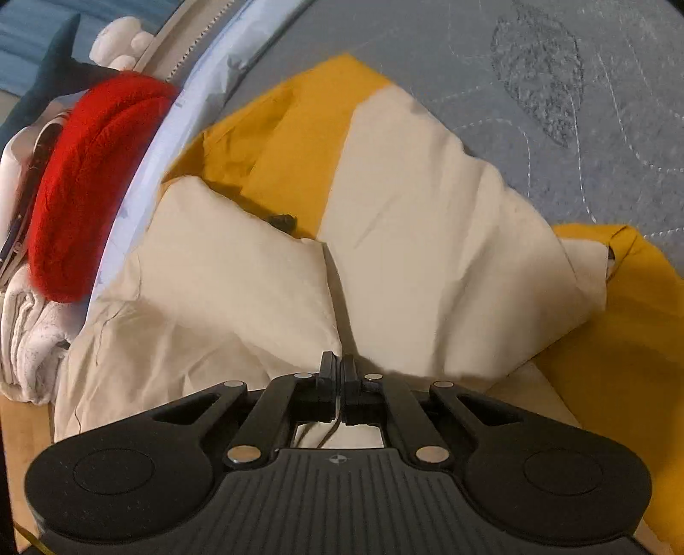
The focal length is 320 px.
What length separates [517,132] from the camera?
150 mm

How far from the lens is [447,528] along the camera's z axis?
0.037 metres

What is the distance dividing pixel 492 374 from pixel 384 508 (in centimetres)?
8.3

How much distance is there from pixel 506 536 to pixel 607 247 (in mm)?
126

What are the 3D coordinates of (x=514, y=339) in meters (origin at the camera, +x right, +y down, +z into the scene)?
(0.068, 0.020, 0.110)

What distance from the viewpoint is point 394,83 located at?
214mm

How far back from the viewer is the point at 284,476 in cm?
5.1

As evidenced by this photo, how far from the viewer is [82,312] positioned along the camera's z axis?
26.05 inches

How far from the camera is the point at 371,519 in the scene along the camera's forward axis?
0.041 metres

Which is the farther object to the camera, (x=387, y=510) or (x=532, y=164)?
(x=532, y=164)

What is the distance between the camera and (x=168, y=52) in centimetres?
72.1

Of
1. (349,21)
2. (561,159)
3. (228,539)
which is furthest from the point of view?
(349,21)

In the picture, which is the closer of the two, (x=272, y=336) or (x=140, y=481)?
(x=140, y=481)

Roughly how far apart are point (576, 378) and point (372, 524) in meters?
0.118

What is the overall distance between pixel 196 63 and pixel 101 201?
43.1 centimetres

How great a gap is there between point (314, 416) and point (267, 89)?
1.284 ft

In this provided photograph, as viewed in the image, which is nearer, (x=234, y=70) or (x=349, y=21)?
(x=349, y=21)

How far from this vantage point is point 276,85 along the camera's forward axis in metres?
0.332

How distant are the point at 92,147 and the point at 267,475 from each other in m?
0.686

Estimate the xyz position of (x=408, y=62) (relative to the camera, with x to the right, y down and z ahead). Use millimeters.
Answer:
(57, -189, 212)

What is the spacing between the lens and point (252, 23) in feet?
1.281

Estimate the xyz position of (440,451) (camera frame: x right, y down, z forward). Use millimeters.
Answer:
(21, 33, 57)

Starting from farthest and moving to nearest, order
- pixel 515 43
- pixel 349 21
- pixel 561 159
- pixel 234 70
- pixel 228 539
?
pixel 234 70 → pixel 349 21 → pixel 515 43 → pixel 561 159 → pixel 228 539
